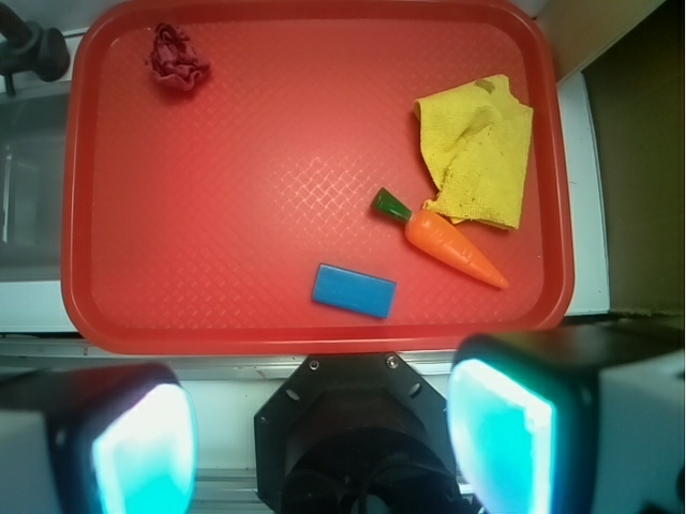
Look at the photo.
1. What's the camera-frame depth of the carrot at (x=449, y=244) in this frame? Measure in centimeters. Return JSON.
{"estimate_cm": 27}
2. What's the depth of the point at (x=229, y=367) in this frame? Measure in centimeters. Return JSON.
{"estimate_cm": 28}
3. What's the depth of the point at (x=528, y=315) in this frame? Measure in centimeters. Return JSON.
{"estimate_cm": 28}
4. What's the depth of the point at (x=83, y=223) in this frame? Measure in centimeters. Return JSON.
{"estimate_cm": 27}
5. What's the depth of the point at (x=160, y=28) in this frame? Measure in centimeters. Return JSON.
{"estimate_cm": 26}
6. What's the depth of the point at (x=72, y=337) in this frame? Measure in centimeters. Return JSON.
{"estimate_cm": 28}
